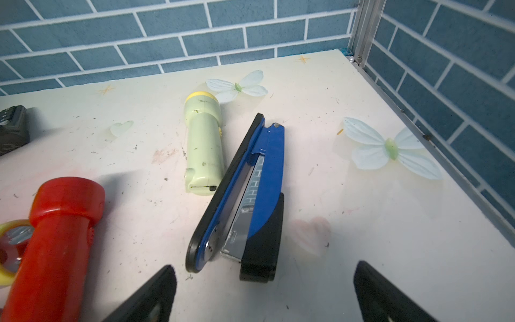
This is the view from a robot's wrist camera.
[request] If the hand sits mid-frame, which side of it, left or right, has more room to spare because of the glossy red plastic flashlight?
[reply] right
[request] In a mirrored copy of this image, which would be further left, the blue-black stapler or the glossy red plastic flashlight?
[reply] the blue-black stapler
